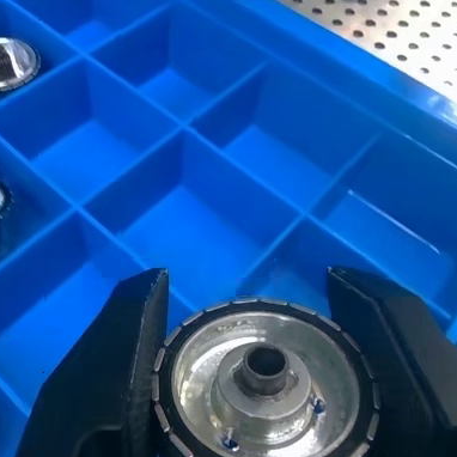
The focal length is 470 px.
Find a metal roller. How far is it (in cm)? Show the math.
Position in the image: (263, 387)
Edges: (154, 412), (377, 412)
Size in pixels = 377 - 154 = 223 px
Physical size ≈ 3.6 cm
Distance from the camera = focal length * physical size / size in pixels = 470 * 3.6 / 223 = 7.6 cm
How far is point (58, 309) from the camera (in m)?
0.167
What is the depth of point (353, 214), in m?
0.196
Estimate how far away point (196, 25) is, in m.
0.207
